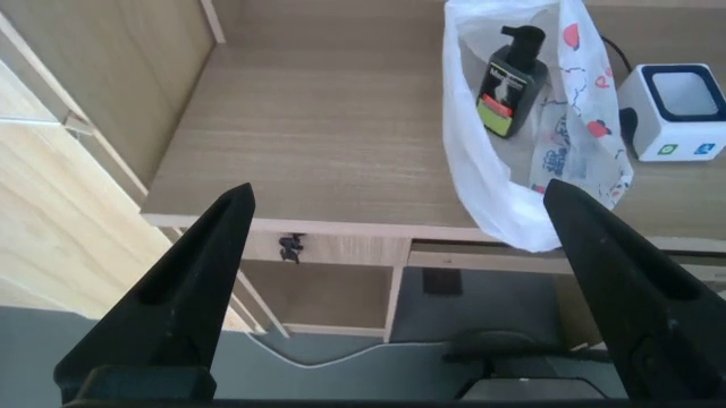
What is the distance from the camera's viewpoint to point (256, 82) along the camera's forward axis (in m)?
0.555

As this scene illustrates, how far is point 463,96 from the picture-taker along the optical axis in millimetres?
385

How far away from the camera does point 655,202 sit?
442 millimetres

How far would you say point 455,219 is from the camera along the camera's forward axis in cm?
42.6

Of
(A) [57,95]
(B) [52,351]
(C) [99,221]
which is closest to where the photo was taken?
(A) [57,95]

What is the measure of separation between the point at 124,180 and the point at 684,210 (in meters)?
0.659

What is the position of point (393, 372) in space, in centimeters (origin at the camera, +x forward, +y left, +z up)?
(101.1, -8.8, -42.7)

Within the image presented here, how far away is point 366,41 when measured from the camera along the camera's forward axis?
612mm

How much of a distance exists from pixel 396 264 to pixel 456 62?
0.284 meters

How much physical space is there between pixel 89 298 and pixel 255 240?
621mm

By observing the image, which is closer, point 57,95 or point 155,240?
point 57,95

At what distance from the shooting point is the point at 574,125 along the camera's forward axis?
46.0 centimetres

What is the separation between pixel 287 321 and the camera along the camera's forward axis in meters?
0.957

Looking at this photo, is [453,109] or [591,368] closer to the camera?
[453,109]

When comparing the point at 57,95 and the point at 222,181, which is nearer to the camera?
the point at 57,95

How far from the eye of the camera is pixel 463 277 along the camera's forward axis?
116.4cm

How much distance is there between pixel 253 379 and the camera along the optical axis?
1001 mm

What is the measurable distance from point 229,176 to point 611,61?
1.960 feet

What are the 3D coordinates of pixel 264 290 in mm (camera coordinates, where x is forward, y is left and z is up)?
(792, 199, -163)

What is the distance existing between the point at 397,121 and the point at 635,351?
0.453 metres

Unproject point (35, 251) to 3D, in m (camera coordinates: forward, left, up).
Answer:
(0.645, 0.554, -0.064)

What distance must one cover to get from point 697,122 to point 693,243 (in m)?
0.140

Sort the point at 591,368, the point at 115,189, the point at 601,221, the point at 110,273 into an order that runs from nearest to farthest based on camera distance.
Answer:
the point at 601,221 < the point at 115,189 < the point at 110,273 < the point at 591,368
